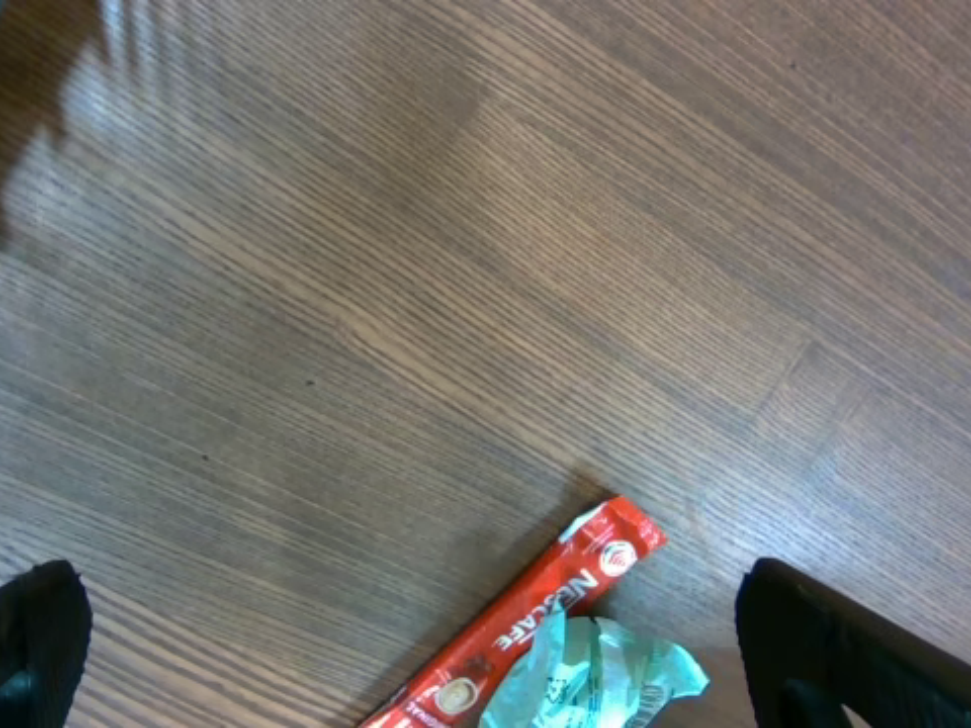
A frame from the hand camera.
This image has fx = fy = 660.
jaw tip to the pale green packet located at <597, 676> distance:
6 in
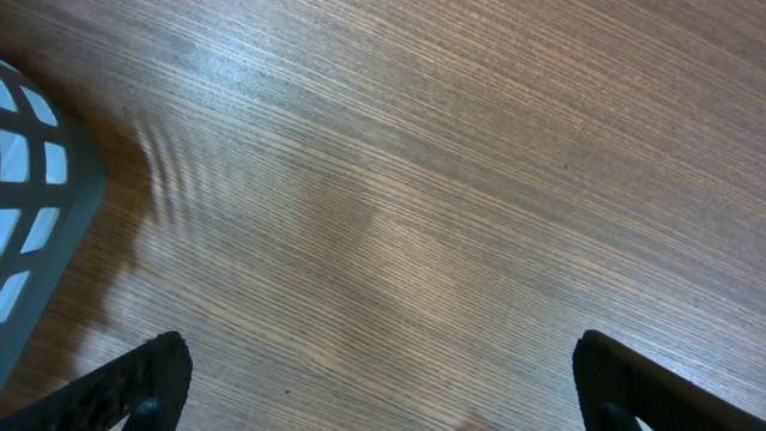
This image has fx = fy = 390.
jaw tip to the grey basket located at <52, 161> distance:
7 in
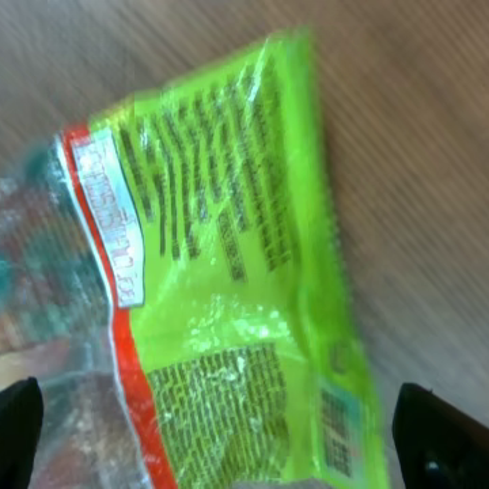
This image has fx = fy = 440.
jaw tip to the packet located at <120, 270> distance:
3 in
